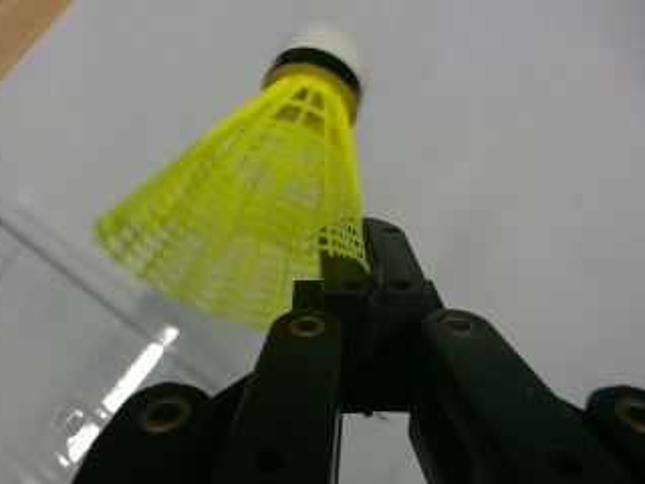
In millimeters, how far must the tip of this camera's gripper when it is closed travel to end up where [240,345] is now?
155

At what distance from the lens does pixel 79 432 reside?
242mm

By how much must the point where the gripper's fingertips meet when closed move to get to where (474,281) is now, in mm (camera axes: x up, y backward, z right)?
(-15, -136, 78)

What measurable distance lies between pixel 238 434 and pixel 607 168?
0.284 metres

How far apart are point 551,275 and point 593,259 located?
2.6 centimetres

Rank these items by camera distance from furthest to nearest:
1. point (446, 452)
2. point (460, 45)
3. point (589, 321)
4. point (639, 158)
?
point (460, 45) → point (639, 158) → point (589, 321) → point (446, 452)

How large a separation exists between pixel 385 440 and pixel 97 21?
344 mm

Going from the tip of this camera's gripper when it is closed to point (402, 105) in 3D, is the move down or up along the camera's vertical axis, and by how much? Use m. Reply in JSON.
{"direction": "up", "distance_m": 0.095}

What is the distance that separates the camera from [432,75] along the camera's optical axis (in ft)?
0.935

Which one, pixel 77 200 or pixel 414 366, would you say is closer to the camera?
pixel 414 366

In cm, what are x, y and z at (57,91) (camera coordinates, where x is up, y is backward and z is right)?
(10.6, -30.3, -18.6)

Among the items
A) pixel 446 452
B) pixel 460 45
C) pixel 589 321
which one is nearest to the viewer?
pixel 446 452

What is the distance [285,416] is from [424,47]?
289mm

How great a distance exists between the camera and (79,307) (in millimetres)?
260

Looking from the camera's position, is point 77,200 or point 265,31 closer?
point 77,200

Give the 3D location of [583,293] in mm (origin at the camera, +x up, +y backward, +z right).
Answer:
(-29, -245, 145)

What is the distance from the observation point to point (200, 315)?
10.02 inches

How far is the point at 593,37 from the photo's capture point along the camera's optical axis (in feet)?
0.931

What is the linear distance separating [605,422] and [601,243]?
9.08 inches

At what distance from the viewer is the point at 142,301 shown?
0.259 metres

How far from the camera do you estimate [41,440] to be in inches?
9.53

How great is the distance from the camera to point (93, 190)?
0.921 ft

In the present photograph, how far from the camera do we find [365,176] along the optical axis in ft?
0.888

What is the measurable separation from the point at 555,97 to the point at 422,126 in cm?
8.5

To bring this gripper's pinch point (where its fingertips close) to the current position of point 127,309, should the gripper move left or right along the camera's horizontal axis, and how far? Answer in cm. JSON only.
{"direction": "left", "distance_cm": 12.4}

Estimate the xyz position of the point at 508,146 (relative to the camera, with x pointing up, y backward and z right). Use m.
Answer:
(0.059, -0.269, 0.114)

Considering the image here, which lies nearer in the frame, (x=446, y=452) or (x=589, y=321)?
(x=446, y=452)
